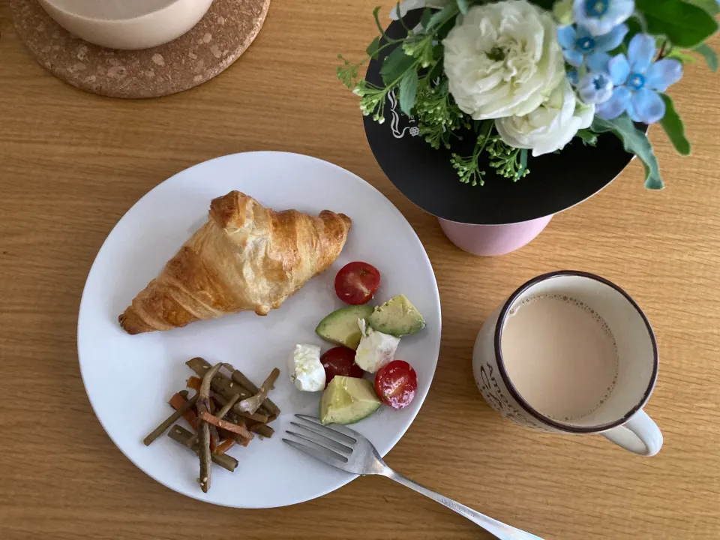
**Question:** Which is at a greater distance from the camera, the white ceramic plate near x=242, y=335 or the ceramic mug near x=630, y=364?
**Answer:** the white ceramic plate

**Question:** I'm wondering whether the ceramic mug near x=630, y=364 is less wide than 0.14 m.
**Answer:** yes

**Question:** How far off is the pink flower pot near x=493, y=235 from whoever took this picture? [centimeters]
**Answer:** 47.2 cm

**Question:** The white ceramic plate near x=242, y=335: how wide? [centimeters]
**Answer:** 24.2 cm

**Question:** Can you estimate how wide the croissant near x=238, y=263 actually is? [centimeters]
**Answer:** 7.9 cm

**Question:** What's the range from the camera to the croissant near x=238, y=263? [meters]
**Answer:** 0.486 m

